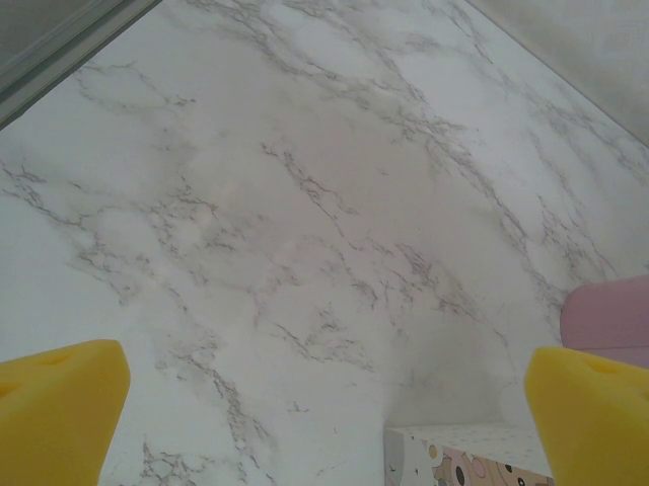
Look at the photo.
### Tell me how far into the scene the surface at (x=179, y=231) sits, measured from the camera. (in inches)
11.2 inches

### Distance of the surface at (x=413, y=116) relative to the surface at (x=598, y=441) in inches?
14.0 inches

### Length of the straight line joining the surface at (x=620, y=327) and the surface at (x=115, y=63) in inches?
17.9 inches

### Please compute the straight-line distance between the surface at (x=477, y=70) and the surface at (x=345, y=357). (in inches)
13.7 inches

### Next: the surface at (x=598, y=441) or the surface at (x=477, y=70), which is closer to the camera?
the surface at (x=598, y=441)

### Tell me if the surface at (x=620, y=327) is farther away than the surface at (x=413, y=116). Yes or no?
no

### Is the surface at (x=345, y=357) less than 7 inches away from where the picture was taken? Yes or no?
no

